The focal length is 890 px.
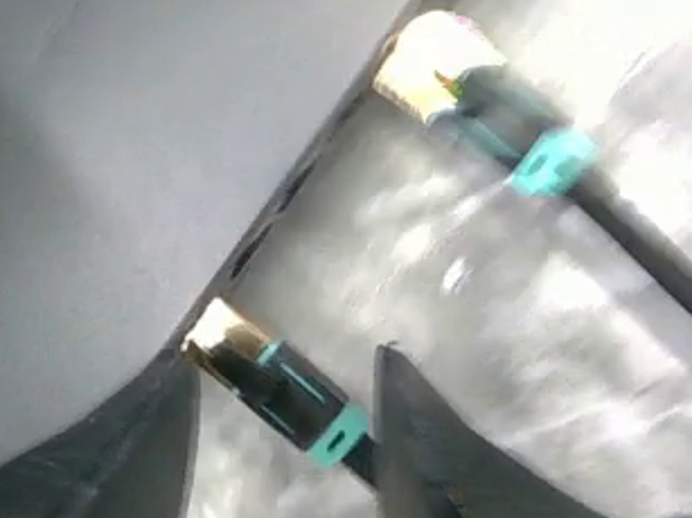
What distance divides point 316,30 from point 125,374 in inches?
2.75

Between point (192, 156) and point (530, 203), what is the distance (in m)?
0.07

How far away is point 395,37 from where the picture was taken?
15.2 centimetres

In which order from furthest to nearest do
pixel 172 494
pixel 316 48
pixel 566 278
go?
1. pixel 566 278
2. pixel 316 48
3. pixel 172 494

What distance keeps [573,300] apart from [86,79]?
10.2 centimetres

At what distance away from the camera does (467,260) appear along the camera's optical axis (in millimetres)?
178

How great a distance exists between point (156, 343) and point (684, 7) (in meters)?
0.12

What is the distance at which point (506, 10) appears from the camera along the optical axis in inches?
6.74

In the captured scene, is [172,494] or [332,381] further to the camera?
[332,381]

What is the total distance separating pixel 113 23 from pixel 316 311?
6.8 cm

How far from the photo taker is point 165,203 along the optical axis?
0.15m

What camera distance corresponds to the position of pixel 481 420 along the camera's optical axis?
0.18 m

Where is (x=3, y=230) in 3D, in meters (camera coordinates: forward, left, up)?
(0.155, 0.061, 0.005)

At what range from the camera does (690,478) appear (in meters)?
0.18

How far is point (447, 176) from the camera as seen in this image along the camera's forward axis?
17.6 cm

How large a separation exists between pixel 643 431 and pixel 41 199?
0.413ft

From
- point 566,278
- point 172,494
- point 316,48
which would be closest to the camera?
point 172,494

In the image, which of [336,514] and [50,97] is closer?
[50,97]

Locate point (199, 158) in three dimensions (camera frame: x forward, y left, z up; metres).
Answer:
(0.151, 0.025, 0.017)

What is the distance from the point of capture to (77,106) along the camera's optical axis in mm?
151

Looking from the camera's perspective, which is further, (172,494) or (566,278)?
(566,278)

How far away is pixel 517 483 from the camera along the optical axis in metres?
0.09

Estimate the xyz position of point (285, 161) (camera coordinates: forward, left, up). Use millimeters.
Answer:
(151, 10, 17)
